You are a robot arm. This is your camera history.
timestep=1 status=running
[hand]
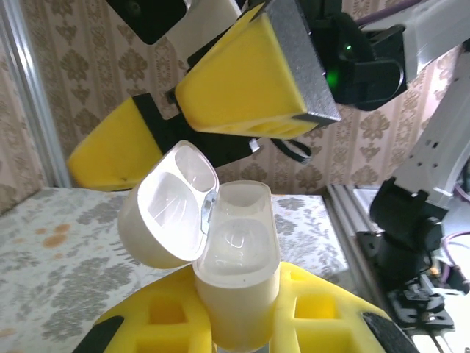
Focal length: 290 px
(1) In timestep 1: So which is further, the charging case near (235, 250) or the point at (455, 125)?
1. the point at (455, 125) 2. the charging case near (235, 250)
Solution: 1
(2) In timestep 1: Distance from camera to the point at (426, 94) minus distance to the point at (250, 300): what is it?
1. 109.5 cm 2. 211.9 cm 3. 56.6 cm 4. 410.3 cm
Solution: 3
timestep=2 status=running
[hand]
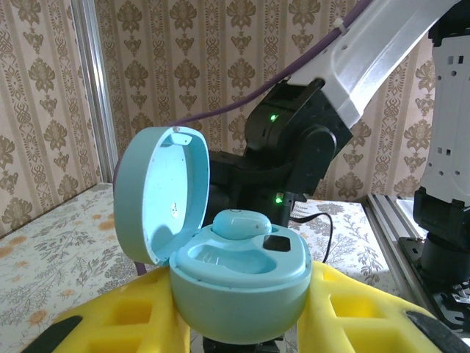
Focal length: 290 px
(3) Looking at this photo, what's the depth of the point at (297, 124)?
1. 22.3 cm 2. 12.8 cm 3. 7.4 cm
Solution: 1
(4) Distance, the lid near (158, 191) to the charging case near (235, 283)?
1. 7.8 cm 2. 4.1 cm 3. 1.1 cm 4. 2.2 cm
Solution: 2
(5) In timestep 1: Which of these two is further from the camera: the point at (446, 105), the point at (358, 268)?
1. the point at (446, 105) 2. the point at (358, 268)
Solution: 2
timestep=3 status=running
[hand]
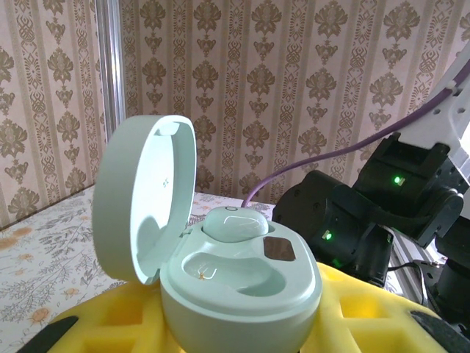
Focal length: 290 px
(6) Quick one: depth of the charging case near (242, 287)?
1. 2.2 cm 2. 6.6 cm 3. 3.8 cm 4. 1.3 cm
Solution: 2
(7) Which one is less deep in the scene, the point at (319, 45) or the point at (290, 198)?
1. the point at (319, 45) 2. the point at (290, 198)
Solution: 2
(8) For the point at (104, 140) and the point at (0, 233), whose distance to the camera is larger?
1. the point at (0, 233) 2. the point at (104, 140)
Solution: 2
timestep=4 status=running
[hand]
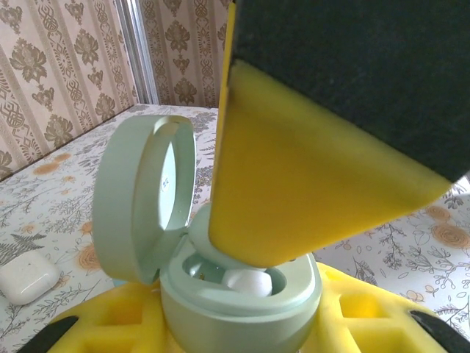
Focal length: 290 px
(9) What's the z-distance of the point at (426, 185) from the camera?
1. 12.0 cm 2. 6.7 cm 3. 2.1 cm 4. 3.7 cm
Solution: 4
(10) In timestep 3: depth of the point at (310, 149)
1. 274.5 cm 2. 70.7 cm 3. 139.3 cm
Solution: 2
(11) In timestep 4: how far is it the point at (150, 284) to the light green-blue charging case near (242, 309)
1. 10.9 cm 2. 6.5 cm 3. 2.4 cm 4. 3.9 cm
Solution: 3
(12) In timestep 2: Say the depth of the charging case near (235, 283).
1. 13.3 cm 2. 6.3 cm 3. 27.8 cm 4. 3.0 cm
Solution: 2
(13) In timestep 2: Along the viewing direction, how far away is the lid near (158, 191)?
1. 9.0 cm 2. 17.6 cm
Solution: 1
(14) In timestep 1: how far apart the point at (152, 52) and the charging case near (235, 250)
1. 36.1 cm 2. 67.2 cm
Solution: 2
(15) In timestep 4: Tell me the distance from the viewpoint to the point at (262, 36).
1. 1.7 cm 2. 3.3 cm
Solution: 2
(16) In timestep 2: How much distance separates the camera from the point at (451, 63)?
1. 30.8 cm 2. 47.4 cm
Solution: 1
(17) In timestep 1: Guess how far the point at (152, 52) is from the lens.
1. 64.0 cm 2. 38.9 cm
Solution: 1
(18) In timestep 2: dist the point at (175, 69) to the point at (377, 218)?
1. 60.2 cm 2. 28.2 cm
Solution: 1
